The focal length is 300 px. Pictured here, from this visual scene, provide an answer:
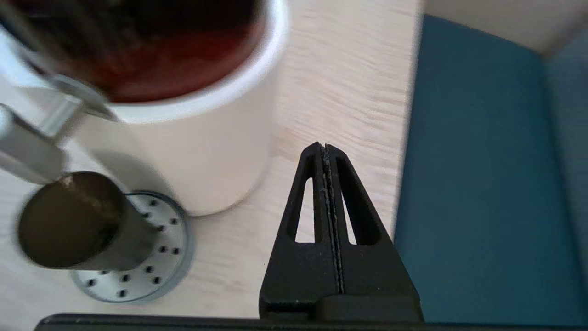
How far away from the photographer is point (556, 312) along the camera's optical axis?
693 millimetres

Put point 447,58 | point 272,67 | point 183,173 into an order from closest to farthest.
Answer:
1. point 272,67
2. point 183,173
3. point 447,58

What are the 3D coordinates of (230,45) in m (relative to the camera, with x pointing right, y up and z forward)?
(-0.041, 0.078, 0.191)

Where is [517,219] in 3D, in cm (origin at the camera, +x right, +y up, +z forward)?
(59.0, -14.2, 77.7)

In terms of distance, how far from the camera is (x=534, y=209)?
796mm

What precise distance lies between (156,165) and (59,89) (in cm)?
9.0

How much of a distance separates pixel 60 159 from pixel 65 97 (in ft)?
0.12

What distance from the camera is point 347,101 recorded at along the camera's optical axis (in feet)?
1.64

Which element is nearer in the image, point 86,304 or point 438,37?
point 86,304

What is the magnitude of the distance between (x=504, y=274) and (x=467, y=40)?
79.4 centimetres

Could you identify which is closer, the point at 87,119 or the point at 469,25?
the point at 87,119

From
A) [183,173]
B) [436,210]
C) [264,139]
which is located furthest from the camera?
[436,210]

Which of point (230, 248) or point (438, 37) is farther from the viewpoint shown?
point (438, 37)

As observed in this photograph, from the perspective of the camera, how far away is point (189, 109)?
191mm

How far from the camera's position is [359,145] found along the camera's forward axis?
18.28 inches

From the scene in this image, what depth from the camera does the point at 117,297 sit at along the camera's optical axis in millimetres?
300

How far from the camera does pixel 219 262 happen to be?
1.219 feet

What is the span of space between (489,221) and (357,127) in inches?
21.31

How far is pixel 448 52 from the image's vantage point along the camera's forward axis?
1008mm

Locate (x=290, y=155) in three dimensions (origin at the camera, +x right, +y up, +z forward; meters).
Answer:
(-0.007, 0.016, 0.445)

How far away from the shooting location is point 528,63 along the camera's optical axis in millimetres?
1028

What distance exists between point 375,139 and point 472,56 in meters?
0.80

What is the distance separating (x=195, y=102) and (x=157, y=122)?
2.7 centimetres
